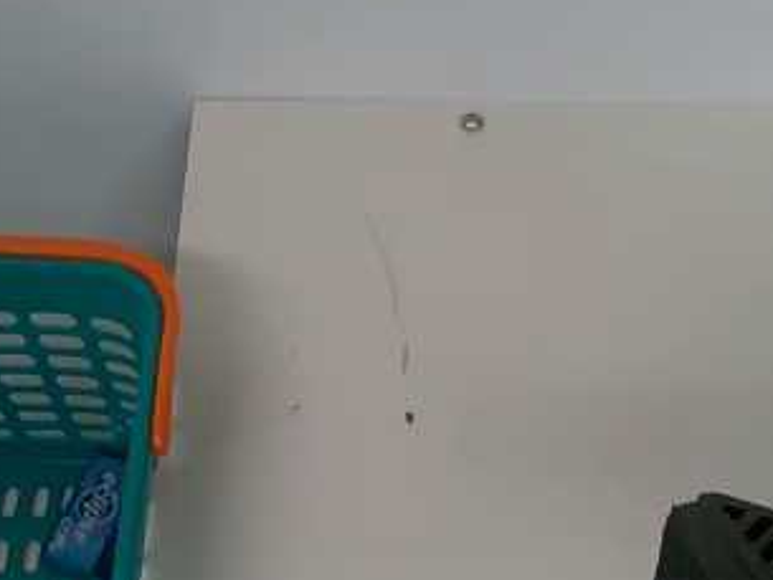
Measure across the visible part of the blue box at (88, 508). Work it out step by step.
Actual size ≈ 7.6 cm
Edge pixels: (73, 573), (100, 457)
Apparent size = √((100 - 73)² + (573 - 457)²) = 119 px
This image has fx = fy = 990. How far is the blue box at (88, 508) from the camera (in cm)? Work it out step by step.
Depth = focal length · actual size / apparent size = 990 · 7.6 / 119 = 63.2 cm
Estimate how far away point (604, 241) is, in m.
0.56
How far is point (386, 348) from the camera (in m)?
0.53
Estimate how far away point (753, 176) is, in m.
0.58
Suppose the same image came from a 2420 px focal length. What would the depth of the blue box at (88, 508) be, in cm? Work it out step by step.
Depth = focal length · actual size / apparent size = 2420 · 7.6 / 119 = 154.6 cm
